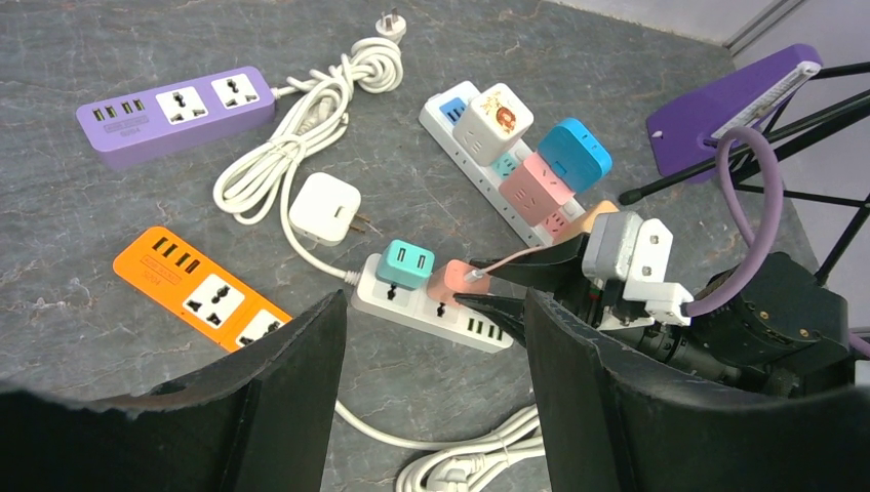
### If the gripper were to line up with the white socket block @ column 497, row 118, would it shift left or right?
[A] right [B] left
A

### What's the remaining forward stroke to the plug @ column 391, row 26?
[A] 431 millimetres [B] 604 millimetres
A

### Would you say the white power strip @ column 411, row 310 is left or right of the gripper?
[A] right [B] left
B

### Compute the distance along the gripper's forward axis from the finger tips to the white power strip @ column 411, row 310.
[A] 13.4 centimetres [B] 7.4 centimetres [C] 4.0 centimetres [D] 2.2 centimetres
A

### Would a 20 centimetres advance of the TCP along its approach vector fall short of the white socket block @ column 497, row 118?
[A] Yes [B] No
A

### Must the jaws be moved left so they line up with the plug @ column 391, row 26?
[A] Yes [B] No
A

